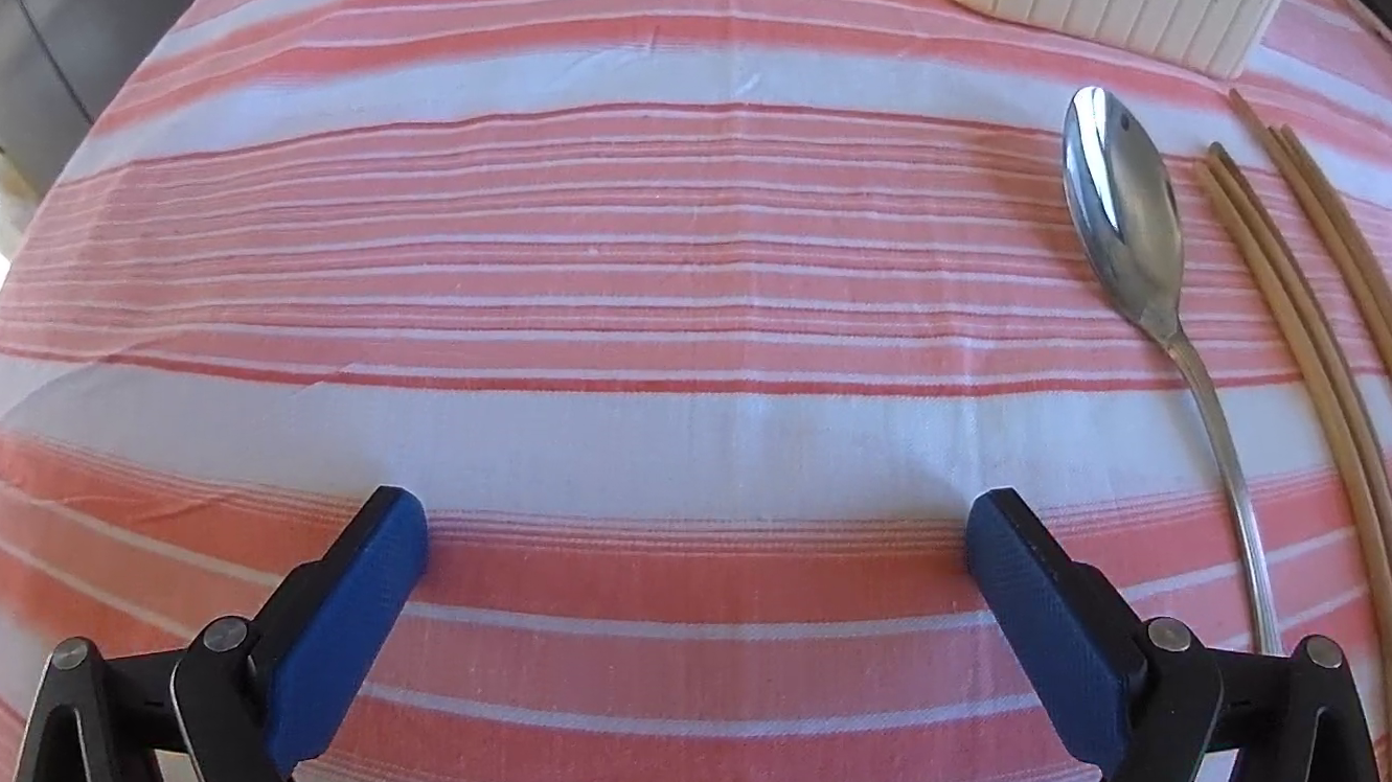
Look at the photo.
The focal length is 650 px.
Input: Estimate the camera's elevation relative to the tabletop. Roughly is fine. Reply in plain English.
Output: The camera is 11 cm above the tabletop.
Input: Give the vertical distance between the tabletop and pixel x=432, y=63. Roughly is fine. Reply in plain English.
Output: Relative to the tabletop, the height of pixel x=432, y=63 is 0 cm.
